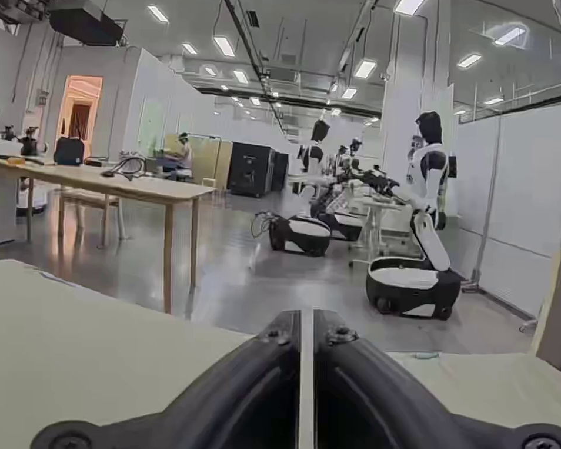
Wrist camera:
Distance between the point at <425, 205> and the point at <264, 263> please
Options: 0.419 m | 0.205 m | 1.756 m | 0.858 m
1.756 m
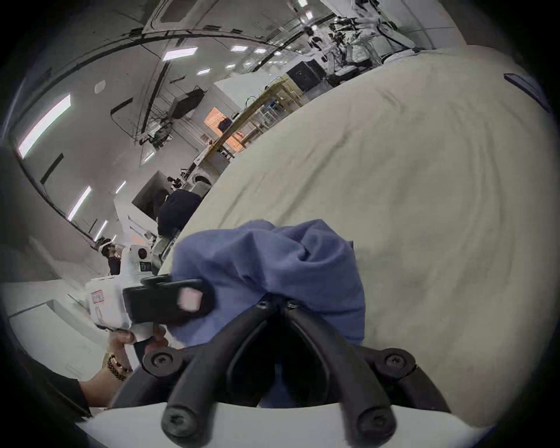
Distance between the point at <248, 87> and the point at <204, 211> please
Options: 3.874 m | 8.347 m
8.347 m
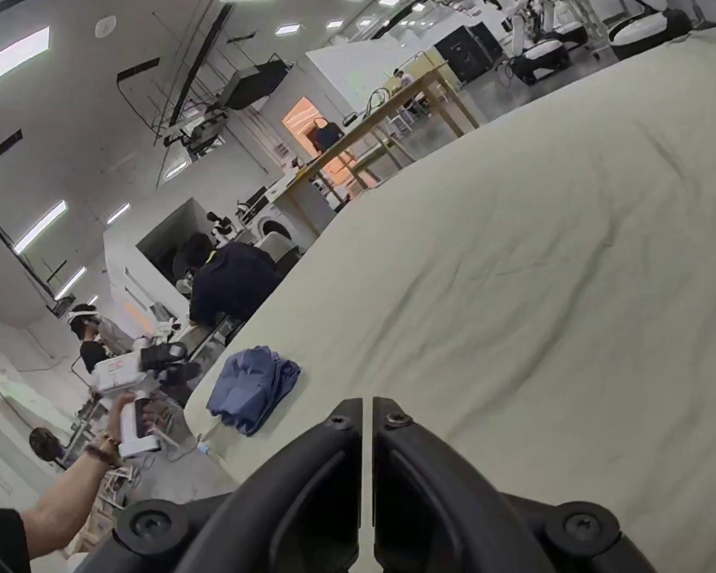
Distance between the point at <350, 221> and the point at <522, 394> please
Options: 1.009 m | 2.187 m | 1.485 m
1.009 m
